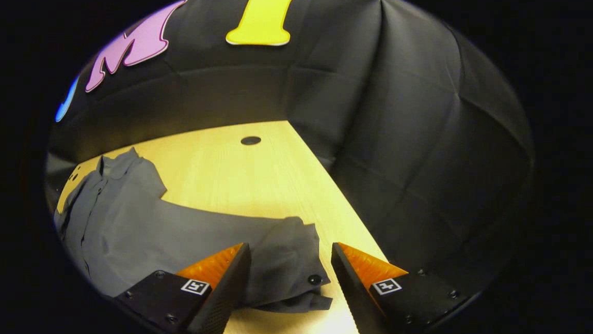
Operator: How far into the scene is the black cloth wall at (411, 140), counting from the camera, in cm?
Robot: 33.7 centimeters.
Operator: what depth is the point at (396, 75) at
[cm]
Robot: 31.3 centimeters.
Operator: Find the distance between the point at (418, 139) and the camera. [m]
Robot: 0.322 meters.
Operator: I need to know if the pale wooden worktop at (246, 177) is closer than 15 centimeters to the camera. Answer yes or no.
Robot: No.
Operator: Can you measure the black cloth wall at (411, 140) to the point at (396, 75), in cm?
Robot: 20.2 centimeters.
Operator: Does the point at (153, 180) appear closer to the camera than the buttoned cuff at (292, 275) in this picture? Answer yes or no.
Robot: No.
